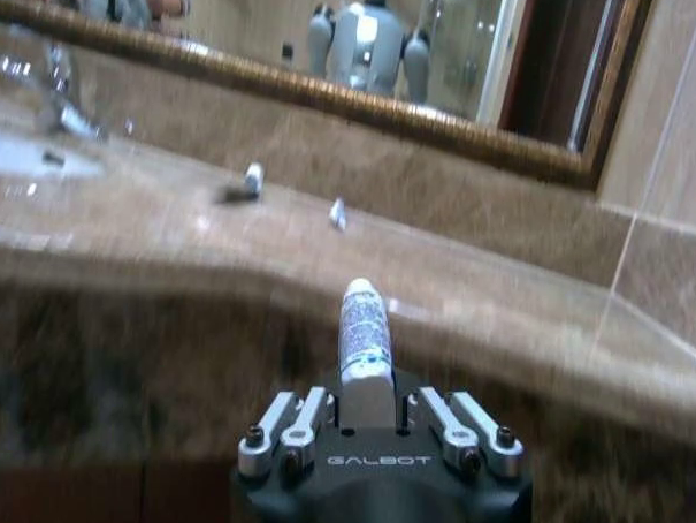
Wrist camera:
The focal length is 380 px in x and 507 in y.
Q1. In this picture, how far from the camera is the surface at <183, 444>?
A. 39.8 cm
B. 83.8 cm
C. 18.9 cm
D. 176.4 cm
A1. A

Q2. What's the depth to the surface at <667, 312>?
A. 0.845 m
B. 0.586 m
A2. B

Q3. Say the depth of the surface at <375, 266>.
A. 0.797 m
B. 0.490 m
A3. B

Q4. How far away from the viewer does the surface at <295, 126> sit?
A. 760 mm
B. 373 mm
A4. A

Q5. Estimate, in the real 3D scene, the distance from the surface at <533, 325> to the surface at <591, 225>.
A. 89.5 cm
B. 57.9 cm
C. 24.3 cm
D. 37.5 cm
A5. D

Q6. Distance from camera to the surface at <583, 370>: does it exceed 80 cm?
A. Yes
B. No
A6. B

